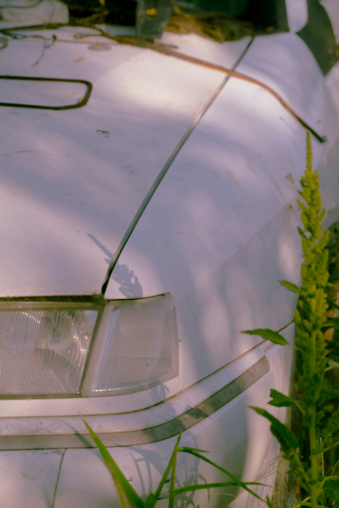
> Estimate the camera's range to the green leaf at pixel (214, 486). Answer in cm.
About 110.4 cm
> Give me the range from the camera to the grass blade at pixel (222, 470). Answer in cm.
About 110.9 cm
> From where this photo was taken, how far away is the green foliage at pixel (267, 335)? Answer in cm.
About 112.8 cm
> What depth does the camera see the clear headlight lens at pixel (134, 347) at? Answer in cm.
About 111.9 cm
> Find the depth of the spot at pixel (8, 271). Answer in cm.
About 109.6 cm
> For the log: distance between the clear headlight lens at pixel (134, 347) and the green leaf at pixel (214, 486)? Answer in cm.
About 24.4 cm
